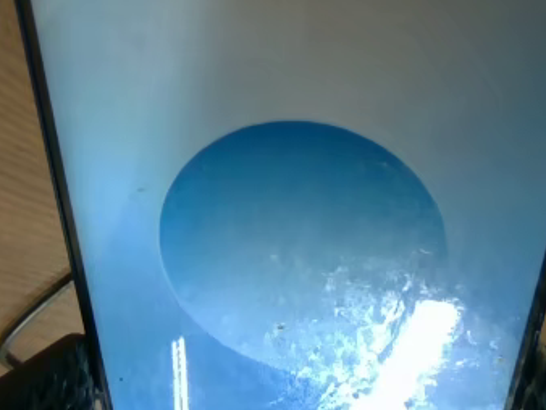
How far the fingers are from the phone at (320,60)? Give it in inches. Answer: 2.3 in
